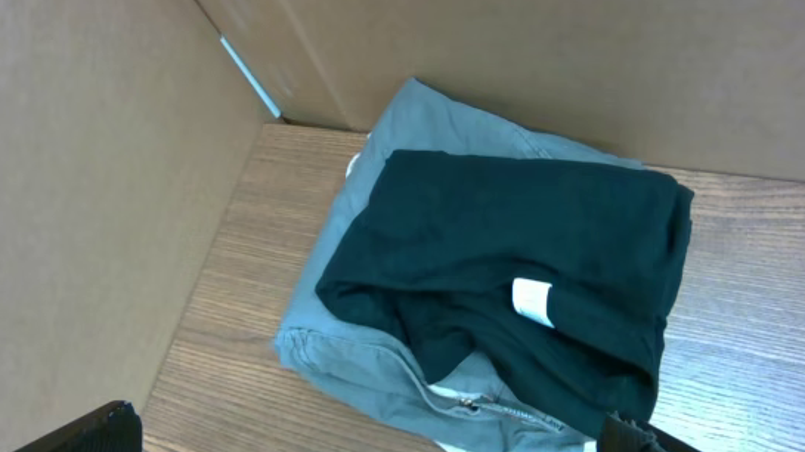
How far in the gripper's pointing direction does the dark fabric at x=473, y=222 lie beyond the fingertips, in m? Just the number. 0.260
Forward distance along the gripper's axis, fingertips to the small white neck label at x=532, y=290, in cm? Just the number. 21.5
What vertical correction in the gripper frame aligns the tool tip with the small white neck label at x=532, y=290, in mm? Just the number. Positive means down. +90
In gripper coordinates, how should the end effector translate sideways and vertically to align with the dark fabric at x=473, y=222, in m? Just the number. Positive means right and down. (+0.075, +0.059)
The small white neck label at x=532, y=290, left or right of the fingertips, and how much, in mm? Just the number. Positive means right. +110
